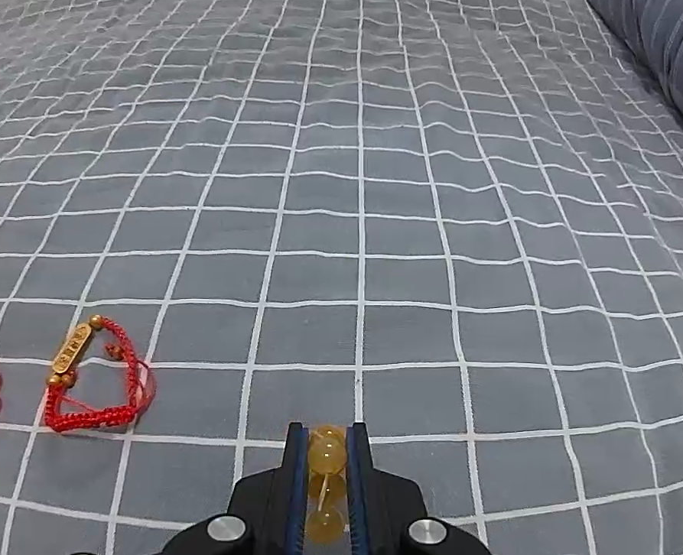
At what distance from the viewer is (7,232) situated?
0.853 ft

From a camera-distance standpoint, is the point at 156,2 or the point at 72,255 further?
the point at 156,2

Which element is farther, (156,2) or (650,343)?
(156,2)

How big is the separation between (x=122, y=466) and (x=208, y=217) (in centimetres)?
15.8

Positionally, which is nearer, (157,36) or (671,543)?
(671,543)

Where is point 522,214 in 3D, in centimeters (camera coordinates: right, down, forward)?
(12.5, -4.5, 30.8)

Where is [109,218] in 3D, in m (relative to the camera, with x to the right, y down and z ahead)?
(-0.147, -0.040, 0.273)

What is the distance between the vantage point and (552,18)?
0.604m

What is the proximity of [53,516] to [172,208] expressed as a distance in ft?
0.637

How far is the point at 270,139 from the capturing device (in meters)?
0.344

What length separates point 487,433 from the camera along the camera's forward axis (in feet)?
0.643

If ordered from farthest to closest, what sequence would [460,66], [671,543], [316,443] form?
[460,66] → [671,543] → [316,443]

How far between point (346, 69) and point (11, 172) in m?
0.320

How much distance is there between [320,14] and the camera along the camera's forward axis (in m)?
0.532

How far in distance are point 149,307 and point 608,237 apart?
30.5 cm

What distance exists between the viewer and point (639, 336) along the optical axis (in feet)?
0.791

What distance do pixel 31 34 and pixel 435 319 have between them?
0.700 metres

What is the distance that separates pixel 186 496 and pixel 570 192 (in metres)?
0.333

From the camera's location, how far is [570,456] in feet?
0.621

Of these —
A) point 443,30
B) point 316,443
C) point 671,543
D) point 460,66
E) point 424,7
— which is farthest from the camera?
point 424,7

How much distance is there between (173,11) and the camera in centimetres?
53.3

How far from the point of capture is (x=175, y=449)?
179 mm

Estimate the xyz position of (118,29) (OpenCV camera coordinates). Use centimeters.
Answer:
(-28.3, -32.8, 49.9)
